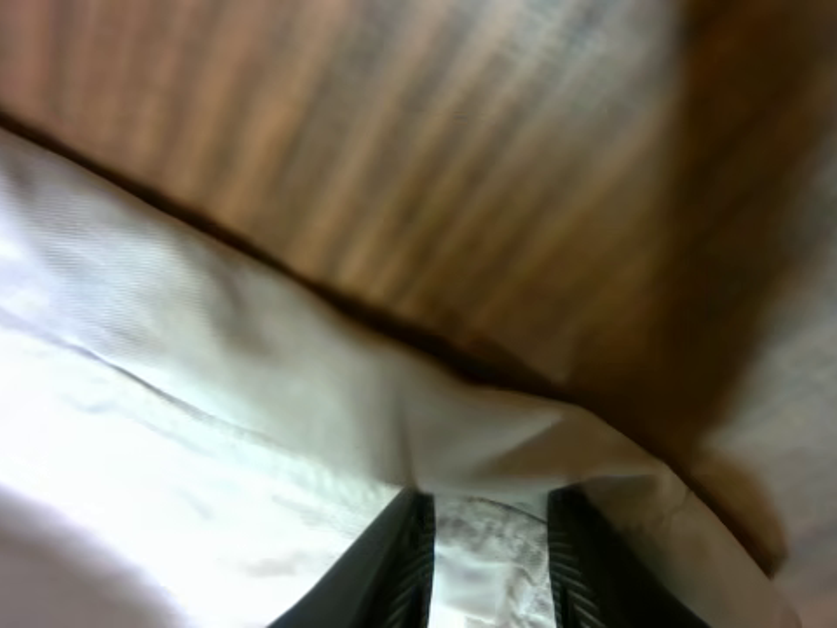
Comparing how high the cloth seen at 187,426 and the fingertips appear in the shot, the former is higher.
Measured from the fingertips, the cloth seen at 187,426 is 0.061 metres away.
